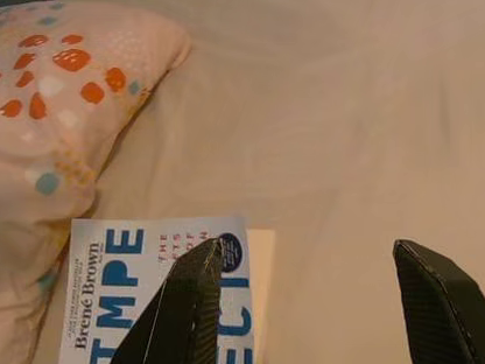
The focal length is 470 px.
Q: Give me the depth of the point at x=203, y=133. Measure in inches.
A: 23 inches
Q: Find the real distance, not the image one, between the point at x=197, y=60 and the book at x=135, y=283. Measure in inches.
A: 15 inches
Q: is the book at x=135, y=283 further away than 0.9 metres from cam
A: No
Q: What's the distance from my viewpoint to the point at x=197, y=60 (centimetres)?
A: 70 centimetres
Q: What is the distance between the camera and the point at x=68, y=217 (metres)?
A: 0.52 metres
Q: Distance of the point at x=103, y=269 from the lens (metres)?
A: 0.46 metres
